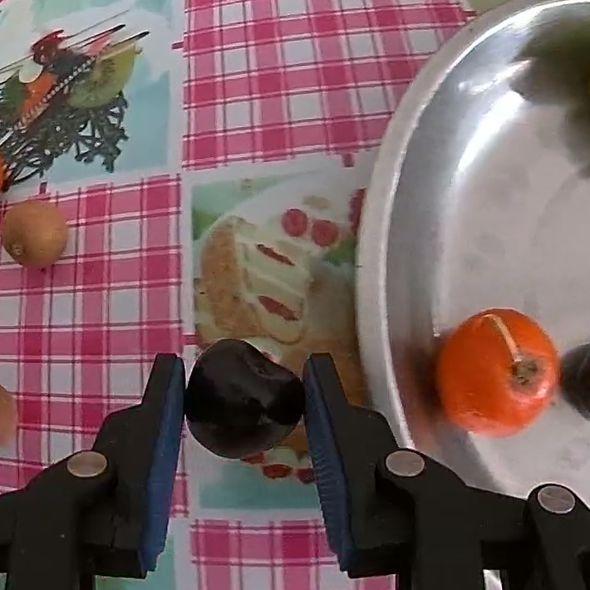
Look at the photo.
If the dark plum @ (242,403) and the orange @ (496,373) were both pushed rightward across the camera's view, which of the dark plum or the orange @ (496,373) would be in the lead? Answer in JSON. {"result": "the orange"}
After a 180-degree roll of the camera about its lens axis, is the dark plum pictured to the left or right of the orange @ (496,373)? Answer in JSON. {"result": "right"}
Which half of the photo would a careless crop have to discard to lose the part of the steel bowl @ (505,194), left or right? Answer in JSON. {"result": "right"}
